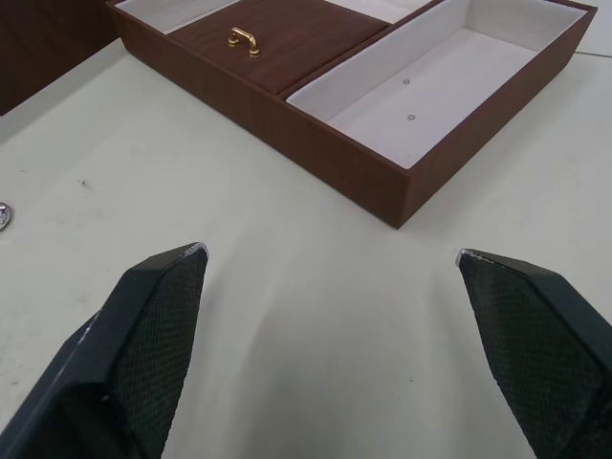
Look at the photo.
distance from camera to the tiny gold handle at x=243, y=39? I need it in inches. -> 8.0in
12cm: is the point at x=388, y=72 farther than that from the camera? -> yep
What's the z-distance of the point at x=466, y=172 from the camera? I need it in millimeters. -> 169mm
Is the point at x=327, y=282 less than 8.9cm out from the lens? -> nope
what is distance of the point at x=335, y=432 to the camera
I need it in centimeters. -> 10.8cm
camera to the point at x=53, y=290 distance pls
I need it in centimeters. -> 14.2cm
